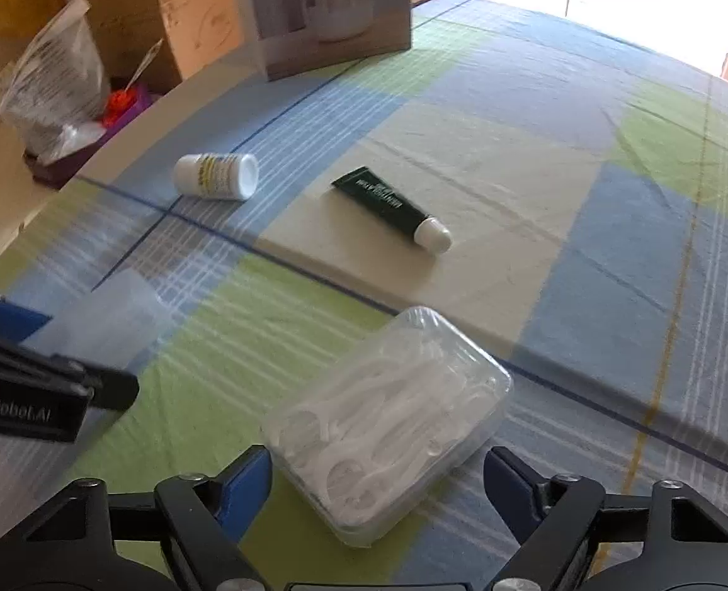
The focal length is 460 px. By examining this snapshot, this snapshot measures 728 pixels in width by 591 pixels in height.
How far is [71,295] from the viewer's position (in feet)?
0.746

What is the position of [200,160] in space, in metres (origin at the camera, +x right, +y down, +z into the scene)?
(-0.089, -0.075, 0.242)

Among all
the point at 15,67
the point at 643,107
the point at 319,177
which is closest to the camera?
the point at 319,177

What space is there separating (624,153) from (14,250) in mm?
413

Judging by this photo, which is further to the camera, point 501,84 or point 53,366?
point 501,84

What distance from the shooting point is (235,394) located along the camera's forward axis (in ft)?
0.608

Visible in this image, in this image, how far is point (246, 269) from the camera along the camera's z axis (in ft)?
0.740

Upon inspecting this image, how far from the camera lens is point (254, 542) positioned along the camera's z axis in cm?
14.7

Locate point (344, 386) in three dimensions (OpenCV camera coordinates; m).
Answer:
(-0.006, 0.027, 0.140)

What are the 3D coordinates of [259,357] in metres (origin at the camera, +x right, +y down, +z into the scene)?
(-0.044, 0.026, 0.195)

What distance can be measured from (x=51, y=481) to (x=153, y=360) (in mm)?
74

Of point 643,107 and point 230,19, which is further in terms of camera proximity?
point 230,19

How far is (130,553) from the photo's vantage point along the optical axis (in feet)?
0.426

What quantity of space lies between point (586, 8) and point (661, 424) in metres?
1.427

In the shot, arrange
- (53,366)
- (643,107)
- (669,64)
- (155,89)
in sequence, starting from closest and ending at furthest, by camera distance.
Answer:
(53,366) → (643,107) → (669,64) → (155,89)

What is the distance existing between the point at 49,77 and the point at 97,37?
0.562ft

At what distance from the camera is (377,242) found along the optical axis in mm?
228

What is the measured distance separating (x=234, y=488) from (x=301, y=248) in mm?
145

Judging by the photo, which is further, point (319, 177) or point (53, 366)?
point (319, 177)

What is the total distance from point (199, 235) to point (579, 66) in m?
0.332

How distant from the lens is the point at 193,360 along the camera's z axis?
0.645ft

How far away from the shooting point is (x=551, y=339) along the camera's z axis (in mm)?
189

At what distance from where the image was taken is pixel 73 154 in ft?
2.363
